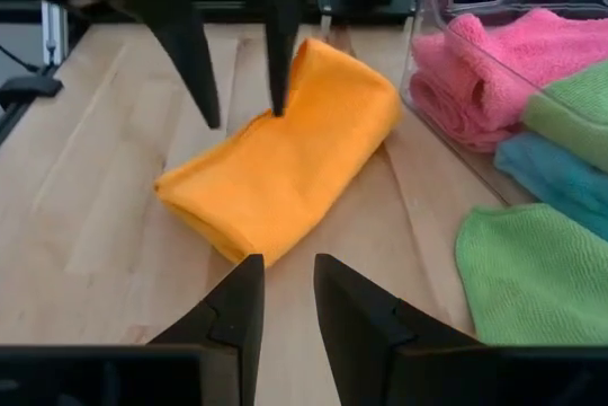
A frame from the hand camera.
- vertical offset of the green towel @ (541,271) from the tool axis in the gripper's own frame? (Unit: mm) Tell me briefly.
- 60mm down in the wrist view.
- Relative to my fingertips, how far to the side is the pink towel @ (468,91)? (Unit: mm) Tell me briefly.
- 146mm right, roughly.
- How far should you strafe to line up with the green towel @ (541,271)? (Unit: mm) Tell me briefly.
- For the green towel @ (541,271): 162mm right.
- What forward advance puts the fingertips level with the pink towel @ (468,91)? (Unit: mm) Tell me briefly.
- Roughly 187mm ahead of the tips.
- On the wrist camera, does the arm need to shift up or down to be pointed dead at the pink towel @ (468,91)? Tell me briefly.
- Up in the wrist-cam view.
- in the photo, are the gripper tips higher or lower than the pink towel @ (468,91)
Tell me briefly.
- In the photo, the gripper tips appear lower than the pink towel @ (468,91).
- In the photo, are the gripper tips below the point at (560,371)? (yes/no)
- No.
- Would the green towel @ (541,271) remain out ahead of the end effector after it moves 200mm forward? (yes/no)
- no
